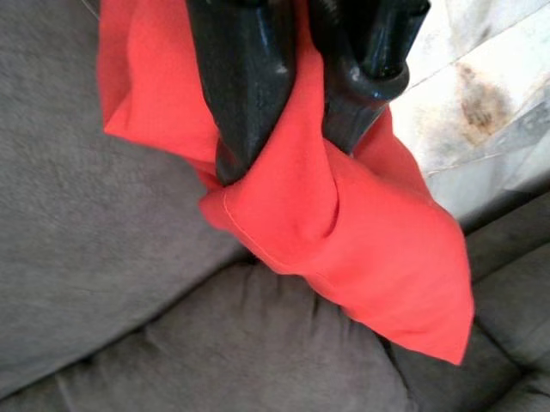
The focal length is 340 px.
I'm trying to figure out how much farther back the surface at <526, 104> is than the red pillow at <293, 197>. Any idea? In m, please. Number only.
0.761

is the surface at <430, 33> closer than 0.3 meters to the camera
no

What's the distance between the surface at <43, 261> and the surface at <509, 30>? In m, please. Number only.
0.899

